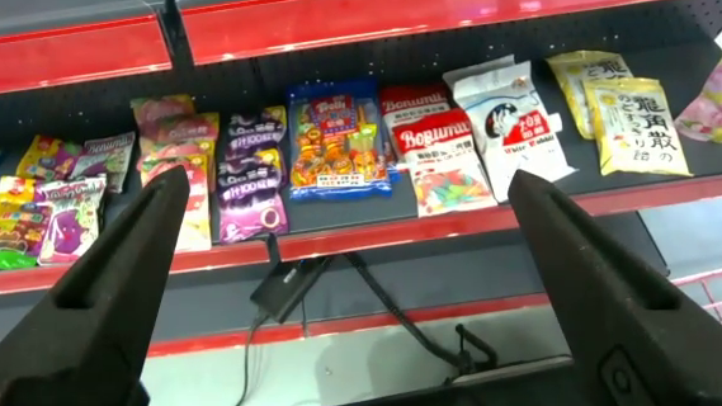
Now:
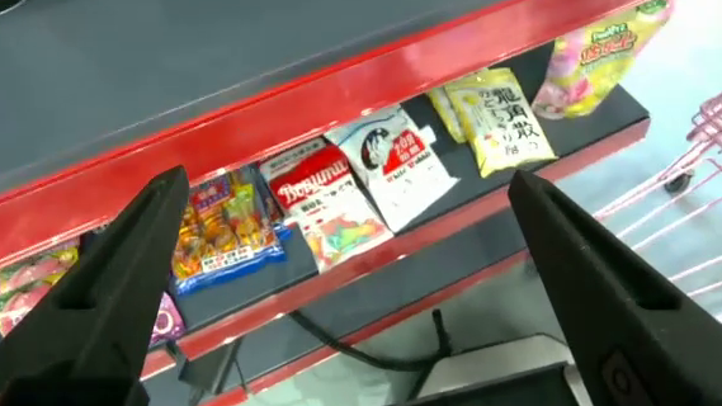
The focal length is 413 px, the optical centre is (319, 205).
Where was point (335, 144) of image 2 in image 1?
[462, 107]
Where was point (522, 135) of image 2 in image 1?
[657, 144]
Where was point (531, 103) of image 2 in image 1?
[675, 117]
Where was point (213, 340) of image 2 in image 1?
[306, 249]
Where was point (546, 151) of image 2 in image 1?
[680, 166]
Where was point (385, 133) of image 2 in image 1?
[513, 109]
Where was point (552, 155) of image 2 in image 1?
[686, 172]
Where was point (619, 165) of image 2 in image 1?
out of view
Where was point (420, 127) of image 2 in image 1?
[549, 113]
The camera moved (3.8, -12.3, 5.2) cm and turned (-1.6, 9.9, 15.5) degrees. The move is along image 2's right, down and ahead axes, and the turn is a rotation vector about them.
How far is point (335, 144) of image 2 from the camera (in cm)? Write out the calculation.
Same point in image 1: (462, 107)
Lens distortion: small
Corrected for the turn = (462, 107) rotated by (1.6, -9.9, -15.5) degrees = (356, 74)
Shift in y = 74 - 144 = -70 px
Pixels from centre = 74 - 205 = -131 px
Depth = (focal length × move down - pixels from centre × move ahead) / shift = (413 × (-12.3) - (-131) × 5.2) / (-70) = (-5079.9 - (-681.2)) / (-70) = -4398.7 / (-70) = 62.8 cm
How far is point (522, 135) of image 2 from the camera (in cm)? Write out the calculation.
Same point in image 1: (657, 144)
Lens distortion: small
Corrected for the turn = (657, 144) rotated by (1.6, -9.9, -15.5) degrees = (528, 69)
Shift in y = 69 - 135 = -66 px
Pixels from centre = 69 - 205 = -136 px
Depth = (focal length × move down - pixels from centre × move ahead) / shift = (413 × (-12.3) - (-136) × 5.2) / (-66) = (-5079.9 - (-707.2)) / (-66) = -4372.7 / (-66) = 66.3 cm
